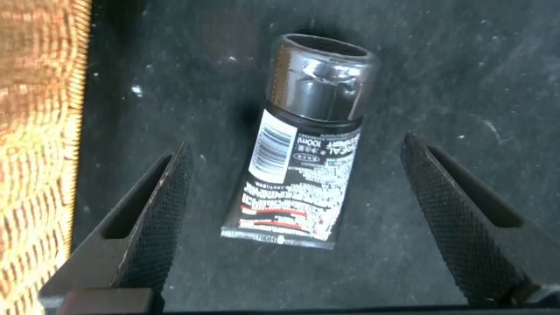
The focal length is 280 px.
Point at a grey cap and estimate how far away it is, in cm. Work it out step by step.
Pixel: (324, 69)
Opposite edges: (272, 67), (368, 90)
Apparent size = √((368 − 272)² + (90 − 67)²) = 99 px
Physical size ≈ 4.2 cm
Depth = focal length × physical size ÷ apparent size = 280 × 4.2 ÷ 99 = 11.9 cm
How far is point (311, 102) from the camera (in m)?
0.115
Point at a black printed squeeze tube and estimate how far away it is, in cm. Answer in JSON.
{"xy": [289, 199], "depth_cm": 15.7}
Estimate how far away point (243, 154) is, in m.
0.169
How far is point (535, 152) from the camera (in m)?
0.166
